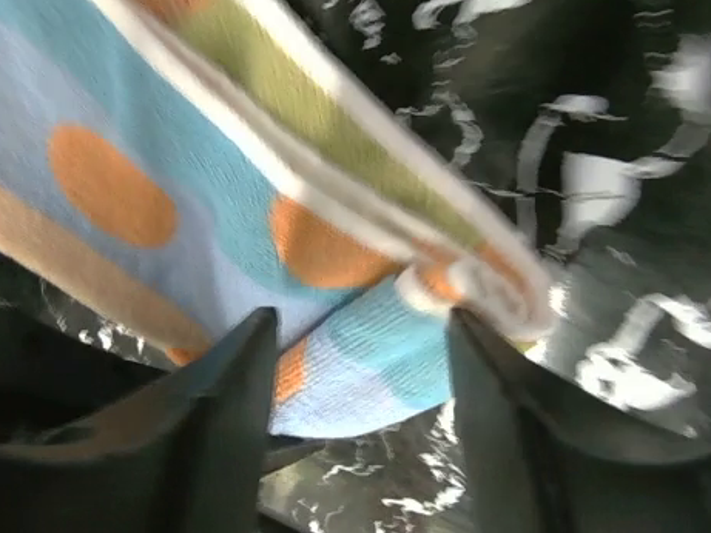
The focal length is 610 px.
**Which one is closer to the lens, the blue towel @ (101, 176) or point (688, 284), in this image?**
point (688, 284)

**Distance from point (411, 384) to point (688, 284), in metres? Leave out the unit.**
0.075

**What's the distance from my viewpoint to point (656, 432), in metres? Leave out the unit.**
0.076

